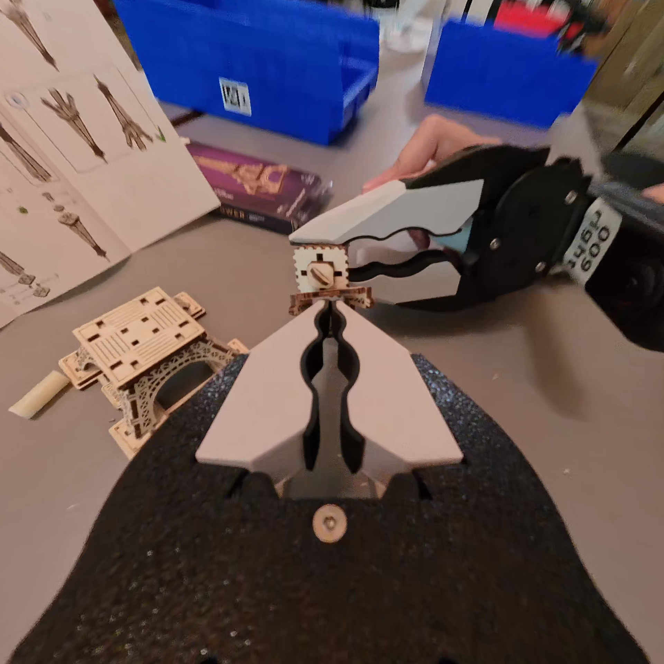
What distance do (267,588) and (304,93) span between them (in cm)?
44.0

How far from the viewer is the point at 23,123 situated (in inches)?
6.98

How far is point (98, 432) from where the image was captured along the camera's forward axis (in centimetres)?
15.1

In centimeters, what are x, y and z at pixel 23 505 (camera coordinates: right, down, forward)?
(-14.4, 8.1, 13.0)

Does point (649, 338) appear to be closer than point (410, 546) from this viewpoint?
No

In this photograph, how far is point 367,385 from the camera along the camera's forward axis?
85 millimetres

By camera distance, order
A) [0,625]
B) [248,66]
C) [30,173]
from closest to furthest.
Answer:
[0,625] → [30,173] → [248,66]

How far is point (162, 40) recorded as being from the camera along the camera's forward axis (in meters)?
0.34

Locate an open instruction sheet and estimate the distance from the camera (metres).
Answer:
(72, 162), 0.196 metres

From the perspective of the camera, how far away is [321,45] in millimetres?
294

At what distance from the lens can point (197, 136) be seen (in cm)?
35.5

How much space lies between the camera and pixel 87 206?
0.668 ft

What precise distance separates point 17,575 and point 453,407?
18.9 centimetres

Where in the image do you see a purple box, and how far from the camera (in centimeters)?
(262, 194), 27.0 centimeters

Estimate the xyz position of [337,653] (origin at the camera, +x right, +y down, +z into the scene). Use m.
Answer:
(0.001, 0.043, 0.037)

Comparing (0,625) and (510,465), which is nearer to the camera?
(510,465)

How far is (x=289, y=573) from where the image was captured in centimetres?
4.4

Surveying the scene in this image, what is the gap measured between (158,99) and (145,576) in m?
0.56

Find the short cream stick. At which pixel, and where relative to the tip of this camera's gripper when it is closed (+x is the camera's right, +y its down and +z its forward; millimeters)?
(37, 395), offset (-159, 49, -2)

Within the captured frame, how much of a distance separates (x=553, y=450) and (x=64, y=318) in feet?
1.09
